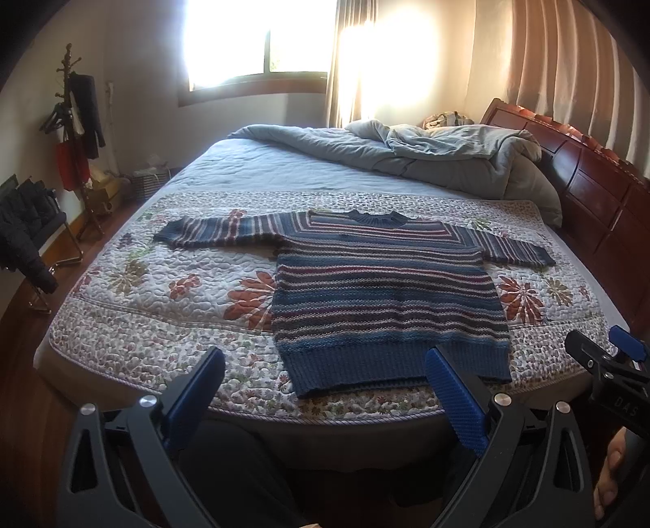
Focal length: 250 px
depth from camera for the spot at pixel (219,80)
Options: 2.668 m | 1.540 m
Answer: 1.540 m
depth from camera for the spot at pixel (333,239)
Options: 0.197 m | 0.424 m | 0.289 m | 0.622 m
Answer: 0.622 m
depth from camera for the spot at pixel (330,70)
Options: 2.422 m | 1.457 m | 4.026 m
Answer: 1.457 m
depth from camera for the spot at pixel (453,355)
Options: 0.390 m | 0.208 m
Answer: 0.390 m
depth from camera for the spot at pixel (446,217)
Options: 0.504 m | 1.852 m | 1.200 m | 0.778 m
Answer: 0.778 m
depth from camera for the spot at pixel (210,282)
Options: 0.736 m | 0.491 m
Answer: 0.491 m
